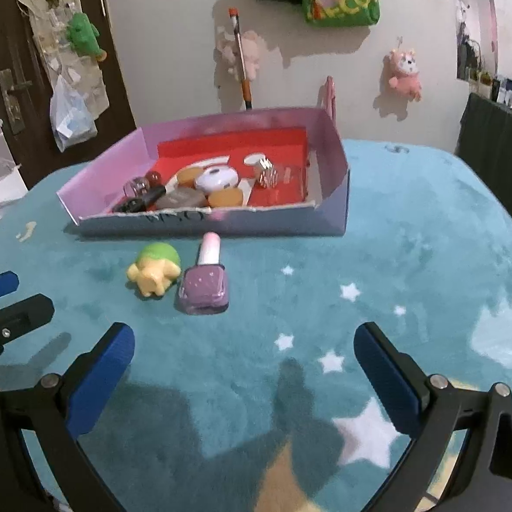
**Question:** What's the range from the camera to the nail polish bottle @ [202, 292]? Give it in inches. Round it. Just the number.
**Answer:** 7

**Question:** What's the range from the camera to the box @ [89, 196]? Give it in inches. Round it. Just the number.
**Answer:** 12

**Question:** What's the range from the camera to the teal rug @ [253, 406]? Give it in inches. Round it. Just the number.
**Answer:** 5

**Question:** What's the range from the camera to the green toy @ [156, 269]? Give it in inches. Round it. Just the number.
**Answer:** 8

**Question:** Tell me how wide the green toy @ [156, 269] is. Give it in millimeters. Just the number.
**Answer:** 45

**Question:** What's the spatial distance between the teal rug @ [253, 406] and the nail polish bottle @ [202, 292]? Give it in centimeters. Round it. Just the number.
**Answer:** 9

